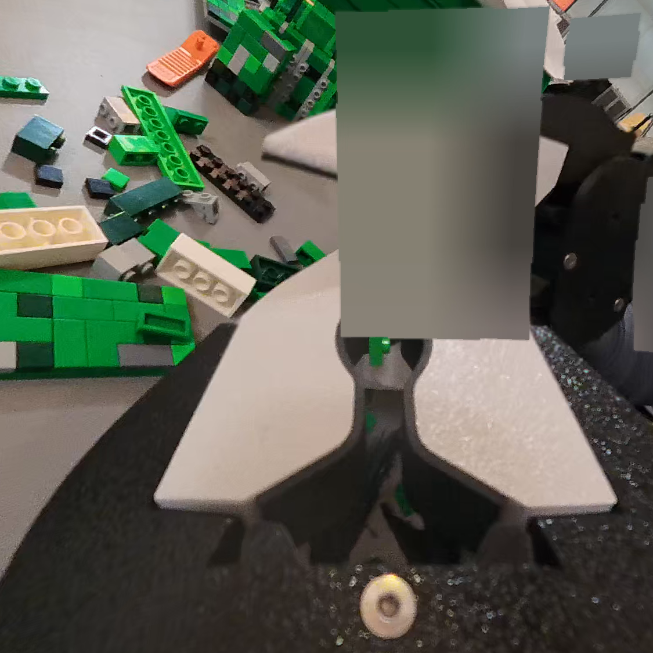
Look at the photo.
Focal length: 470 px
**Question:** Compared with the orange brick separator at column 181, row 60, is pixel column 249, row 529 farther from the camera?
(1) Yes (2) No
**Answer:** 2

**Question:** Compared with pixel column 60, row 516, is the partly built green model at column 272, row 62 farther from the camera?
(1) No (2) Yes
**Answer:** 2

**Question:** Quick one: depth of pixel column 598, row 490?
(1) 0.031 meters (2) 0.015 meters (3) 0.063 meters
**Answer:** 3

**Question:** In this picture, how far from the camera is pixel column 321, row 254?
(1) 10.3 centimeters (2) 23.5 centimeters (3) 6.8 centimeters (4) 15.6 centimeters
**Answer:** 2

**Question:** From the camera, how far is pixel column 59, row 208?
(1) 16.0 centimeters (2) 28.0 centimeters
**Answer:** 1

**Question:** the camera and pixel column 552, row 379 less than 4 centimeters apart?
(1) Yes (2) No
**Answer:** 2

